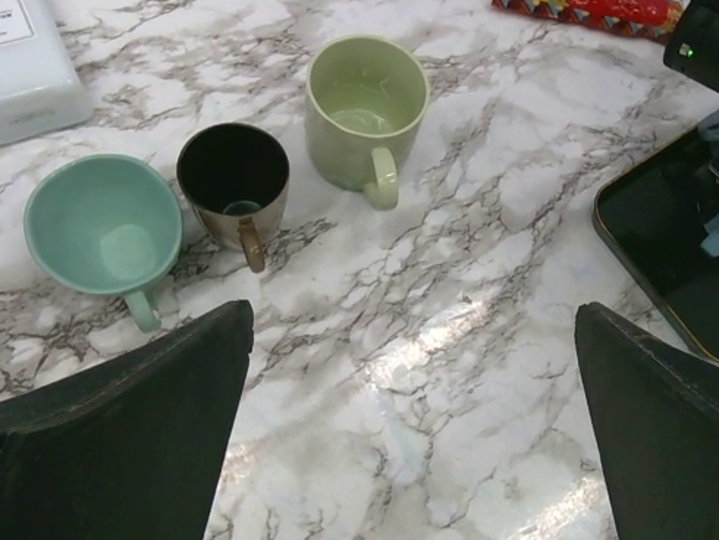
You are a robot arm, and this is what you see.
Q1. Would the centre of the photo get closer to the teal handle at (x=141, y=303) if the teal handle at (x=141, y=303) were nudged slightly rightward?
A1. yes

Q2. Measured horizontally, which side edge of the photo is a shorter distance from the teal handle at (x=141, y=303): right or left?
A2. left

